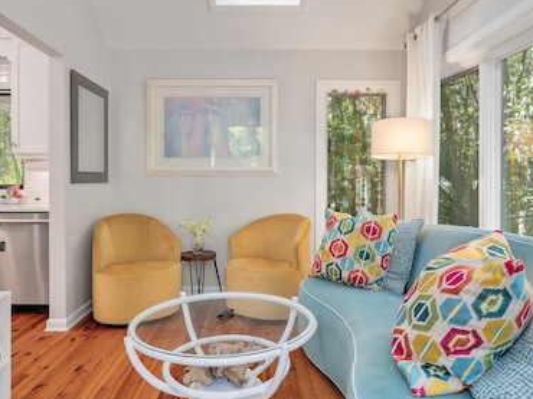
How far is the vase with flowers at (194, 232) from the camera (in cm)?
337.8
